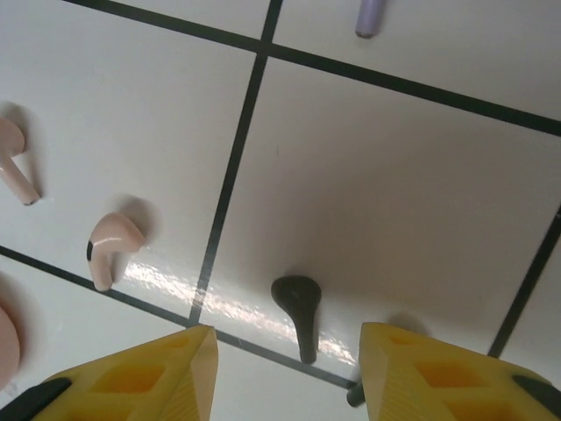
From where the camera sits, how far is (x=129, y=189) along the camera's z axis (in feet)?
0.41

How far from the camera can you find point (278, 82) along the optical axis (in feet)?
0.35

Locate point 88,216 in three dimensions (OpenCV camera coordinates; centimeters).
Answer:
(-7.2, 0.1, 13.0)

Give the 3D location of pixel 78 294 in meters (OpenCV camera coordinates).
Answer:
(-0.080, 0.032, 0.137)

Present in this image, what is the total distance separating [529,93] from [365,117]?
0.04 m

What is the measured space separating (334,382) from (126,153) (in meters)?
0.11

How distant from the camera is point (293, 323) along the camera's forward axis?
4.80 inches

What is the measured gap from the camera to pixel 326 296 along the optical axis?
0.12m

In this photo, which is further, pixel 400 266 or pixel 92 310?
pixel 92 310

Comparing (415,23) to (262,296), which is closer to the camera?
(415,23)

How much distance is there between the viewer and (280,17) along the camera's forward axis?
10.5cm

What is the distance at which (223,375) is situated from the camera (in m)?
0.13

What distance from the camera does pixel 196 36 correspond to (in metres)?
0.11

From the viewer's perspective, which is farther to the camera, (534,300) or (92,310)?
(92,310)

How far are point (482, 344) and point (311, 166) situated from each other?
0.08 metres

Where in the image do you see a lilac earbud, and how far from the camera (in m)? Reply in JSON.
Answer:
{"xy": [370, 16], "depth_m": 0.097}

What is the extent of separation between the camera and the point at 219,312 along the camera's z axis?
12.6 cm

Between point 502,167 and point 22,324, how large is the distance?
0.622 ft
